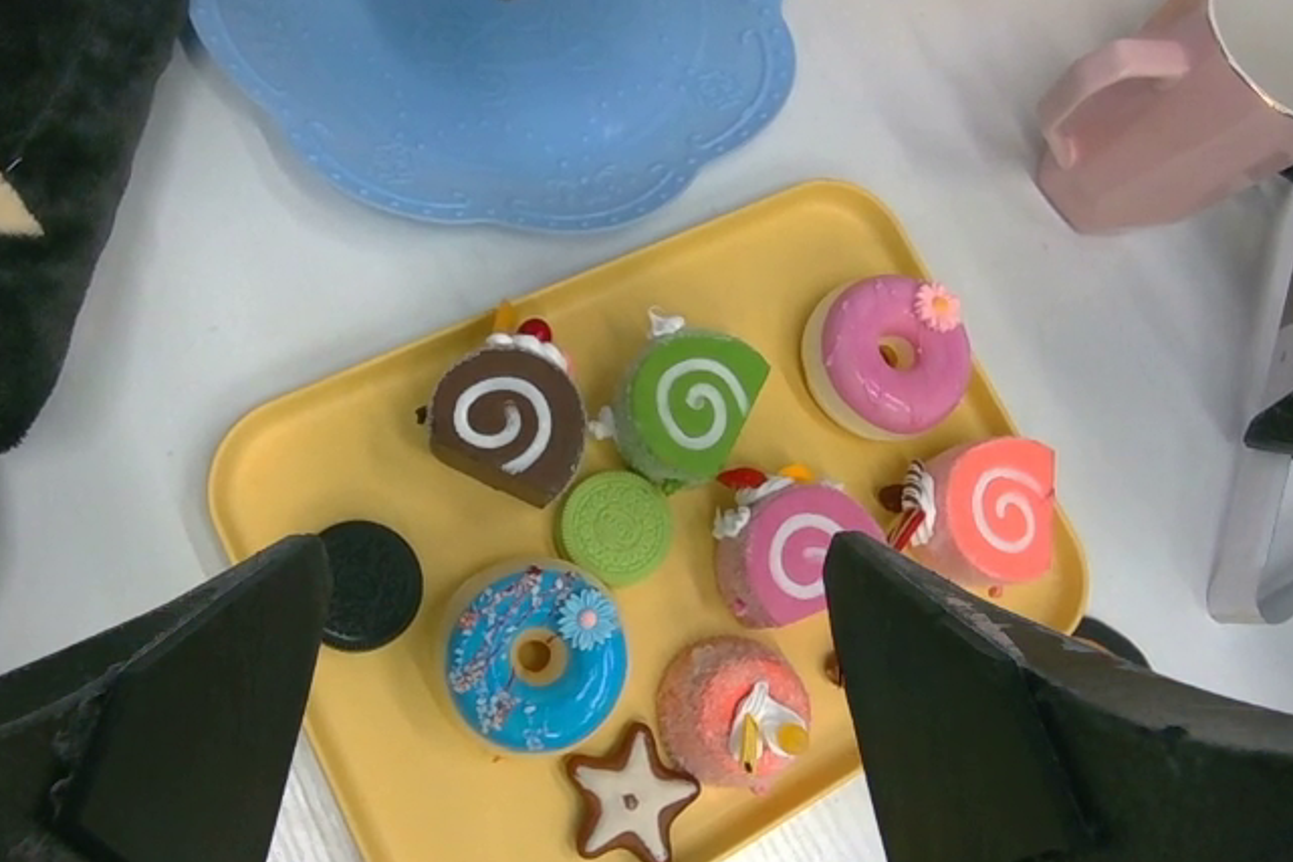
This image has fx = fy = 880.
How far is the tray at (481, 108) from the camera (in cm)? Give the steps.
Real span ~ 22.8 cm
Edge pixels: (247, 93), (787, 93)
Span in pixels = 787 - 247 = 540 px
Depth = focal length * real span / span in pixels = 880 * 22.8 / 540 = 37.2 cm
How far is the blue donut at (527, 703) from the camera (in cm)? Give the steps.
Real span ~ 6.2 cm
Edge pixels: (535, 566), (535, 751)
Span in pixels = 751 - 566 = 185 px
Depth = focal length * real span / span in pixels = 880 * 6.2 / 185 = 29.5 cm
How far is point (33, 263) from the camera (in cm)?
27.1
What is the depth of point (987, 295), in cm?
39.9
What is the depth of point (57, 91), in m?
0.280
